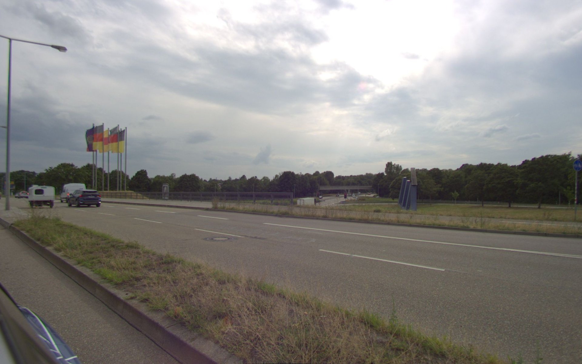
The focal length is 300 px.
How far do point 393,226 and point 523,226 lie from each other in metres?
5.42

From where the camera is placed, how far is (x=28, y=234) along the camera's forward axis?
8.55m

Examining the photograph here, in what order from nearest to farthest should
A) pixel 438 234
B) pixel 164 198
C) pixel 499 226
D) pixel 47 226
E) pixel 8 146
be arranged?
pixel 47 226 → pixel 438 234 → pixel 499 226 → pixel 8 146 → pixel 164 198

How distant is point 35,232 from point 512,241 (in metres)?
14.9

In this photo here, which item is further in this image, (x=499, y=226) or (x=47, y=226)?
(x=499, y=226)

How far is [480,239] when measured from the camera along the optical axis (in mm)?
10552

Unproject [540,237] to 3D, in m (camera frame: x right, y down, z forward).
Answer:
(9.80, 2.11, 11.66)

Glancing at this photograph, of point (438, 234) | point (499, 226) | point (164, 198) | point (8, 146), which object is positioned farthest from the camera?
point (164, 198)

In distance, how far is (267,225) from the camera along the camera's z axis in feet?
47.4

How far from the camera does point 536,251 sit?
26.5 feet

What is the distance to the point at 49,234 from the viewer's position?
26.1 feet

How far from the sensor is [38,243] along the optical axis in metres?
7.36

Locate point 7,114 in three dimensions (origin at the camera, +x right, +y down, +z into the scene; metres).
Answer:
(-16.59, -3.84, 17.95)

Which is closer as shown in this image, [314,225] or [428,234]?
[428,234]

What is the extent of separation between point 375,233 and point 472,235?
3.54m

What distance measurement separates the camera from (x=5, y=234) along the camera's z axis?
33.7 ft

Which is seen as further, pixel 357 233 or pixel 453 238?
pixel 357 233

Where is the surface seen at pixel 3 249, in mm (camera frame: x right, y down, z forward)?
(-7144, 1676, 7642)

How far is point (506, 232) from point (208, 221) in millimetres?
13799

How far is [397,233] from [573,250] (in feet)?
16.2

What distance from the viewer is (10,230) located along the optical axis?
10.2 metres

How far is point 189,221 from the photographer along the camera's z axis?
1577 cm

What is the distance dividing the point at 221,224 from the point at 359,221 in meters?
7.07
